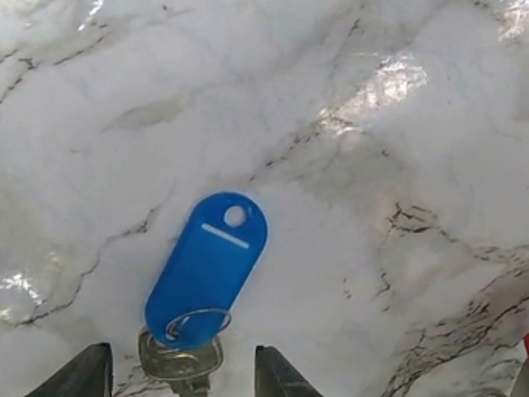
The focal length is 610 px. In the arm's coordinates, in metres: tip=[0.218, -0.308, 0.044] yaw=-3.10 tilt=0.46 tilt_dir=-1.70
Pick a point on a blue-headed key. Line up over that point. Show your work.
Blue-headed key: at (222, 239)
Where the gripper would land: (177, 311)
Error right in the image ~ 0.013 m
Error up in the image ~ 0.021 m
Image right, in the arm's axes = (cos(yaw), sin(yaw)) = (cos(-3.10), sin(-3.10)) = (-0.999, -0.042)
Image up, in the arm's axes = (-sin(yaw), cos(yaw)) = (0.042, -0.999)
Move = error right * image right + error up * image up = 0.013 * (-0.999, -0.042) + 0.021 * (0.042, -0.999) = (-0.012, -0.022) m
Goal = tip + move = (0.218, -0.308) + (-0.012, -0.022) = (0.206, -0.330) m
Distance to move = sqrt((-0.012)**2 + (-0.022)**2) = 0.025 m
Lined up before moving (within 0.02 m)? 0.025 >= 0.02, so no
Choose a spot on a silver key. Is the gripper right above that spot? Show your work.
Silver key: at (183, 369)
Where the gripper would land: (177, 311)
Error right in the image ~ 0.001 m
Error up in the image ~ -0.021 m
Image right, in the arm's axes = (cos(yaw), sin(yaw)) = (cos(-3.10), sin(-3.10)) = (-0.999, -0.042)
Image up, in the arm's axes = (-sin(yaw), cos(yaw)) = (0.042, -0.999)
Move = error right * image right + error up * image up = 0.001 * (-0.999, -0.042) + (-0.021) * (0.042, -0.999) = (-0.002, 0.021) m
Goal = tip + move = (0.218, -0.308) + (-0.002, 0.021) = (0.216, -0.287) m
Distance to move = sqrt((-0.002)**2 + 0.021**2) = 0.021 m
Lined up (within 0.02 m)? 0.021 >= 0.02, so no
